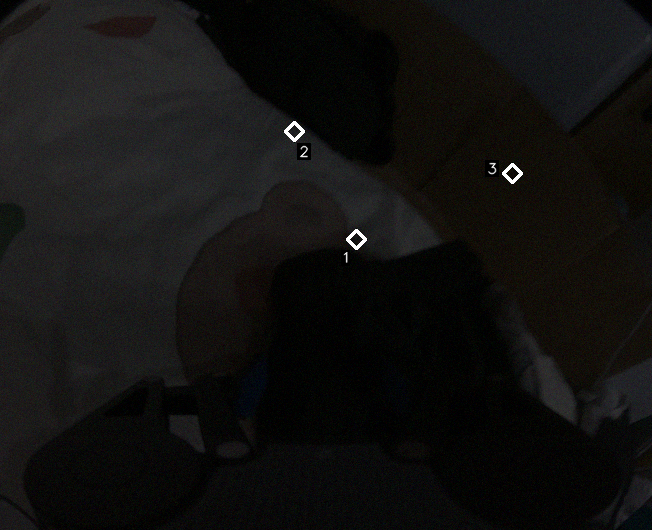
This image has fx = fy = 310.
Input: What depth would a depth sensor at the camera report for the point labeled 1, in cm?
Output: 25.2 centimetres
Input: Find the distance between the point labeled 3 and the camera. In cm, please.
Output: 32.5 centimetres
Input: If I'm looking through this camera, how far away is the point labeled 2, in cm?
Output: 29.2 centimetres
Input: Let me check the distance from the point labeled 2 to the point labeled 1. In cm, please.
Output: 13.6 centimetres
